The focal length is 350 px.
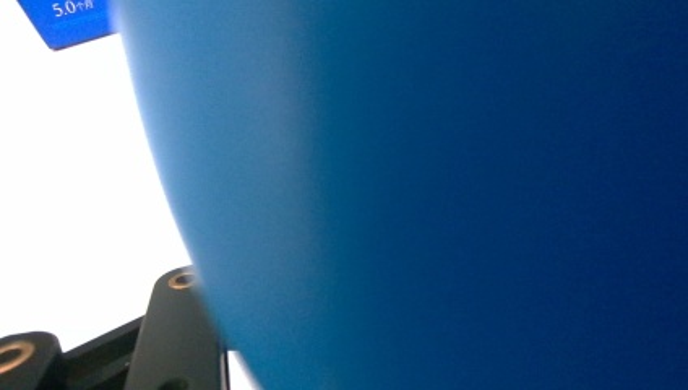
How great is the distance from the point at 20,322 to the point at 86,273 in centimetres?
3.1

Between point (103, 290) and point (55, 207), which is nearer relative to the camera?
point (103, 290)

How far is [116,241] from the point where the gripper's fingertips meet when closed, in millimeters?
154

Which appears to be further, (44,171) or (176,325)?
(44,171)

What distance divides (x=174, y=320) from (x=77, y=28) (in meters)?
0.372

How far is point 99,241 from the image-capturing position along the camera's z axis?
0.190 metres

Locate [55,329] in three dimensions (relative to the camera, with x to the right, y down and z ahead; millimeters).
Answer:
(-131, 61, 160)

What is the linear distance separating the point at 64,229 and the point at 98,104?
4.78 inches

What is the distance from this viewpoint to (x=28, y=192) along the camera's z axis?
0.213m

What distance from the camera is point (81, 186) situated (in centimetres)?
21.6

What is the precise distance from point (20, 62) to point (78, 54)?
0.152 feet

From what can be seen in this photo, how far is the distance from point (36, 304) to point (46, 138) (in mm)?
135

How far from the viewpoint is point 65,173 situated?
223mm

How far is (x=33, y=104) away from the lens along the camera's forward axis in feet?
0.889

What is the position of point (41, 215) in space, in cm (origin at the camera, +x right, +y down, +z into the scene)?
(-17.4, 1.2, 20.1)

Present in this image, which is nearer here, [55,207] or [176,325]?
[176,325]

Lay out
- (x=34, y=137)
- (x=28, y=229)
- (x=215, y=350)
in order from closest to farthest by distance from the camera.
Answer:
(x=215, y=350) → (x=28, y=229) → (x=34, y=137)

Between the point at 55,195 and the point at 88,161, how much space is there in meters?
0.030

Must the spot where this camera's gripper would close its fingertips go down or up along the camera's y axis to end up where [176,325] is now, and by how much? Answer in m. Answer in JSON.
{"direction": "down", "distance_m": 0.019}

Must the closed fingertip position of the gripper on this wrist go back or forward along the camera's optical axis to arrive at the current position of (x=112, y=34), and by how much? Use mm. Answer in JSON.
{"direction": "forward", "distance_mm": 230}

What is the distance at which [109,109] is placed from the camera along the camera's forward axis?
0.267 meters

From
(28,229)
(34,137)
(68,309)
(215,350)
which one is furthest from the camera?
(34,137)

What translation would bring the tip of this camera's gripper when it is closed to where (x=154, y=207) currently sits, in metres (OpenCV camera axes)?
(-0.119, 0.001, 0.093)

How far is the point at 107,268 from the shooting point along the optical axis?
0.588ft

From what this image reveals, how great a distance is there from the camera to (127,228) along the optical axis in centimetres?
19.5

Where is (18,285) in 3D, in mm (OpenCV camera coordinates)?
(-161, 45, 174)

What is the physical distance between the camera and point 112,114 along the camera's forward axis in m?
0.263
